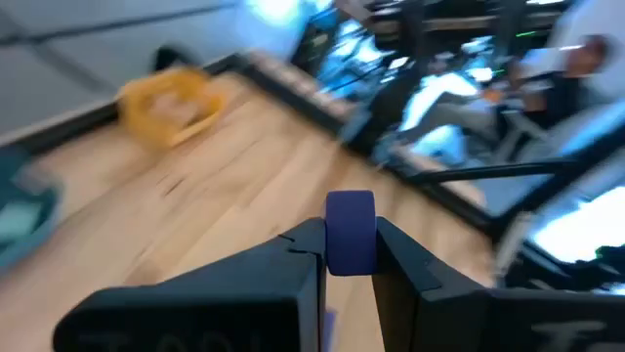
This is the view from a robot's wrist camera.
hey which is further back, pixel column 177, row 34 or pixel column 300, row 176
pixel column 177, row 34

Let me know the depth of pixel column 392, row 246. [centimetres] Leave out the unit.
8.3

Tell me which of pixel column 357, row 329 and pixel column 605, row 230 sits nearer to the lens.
pixel column 357, row 329

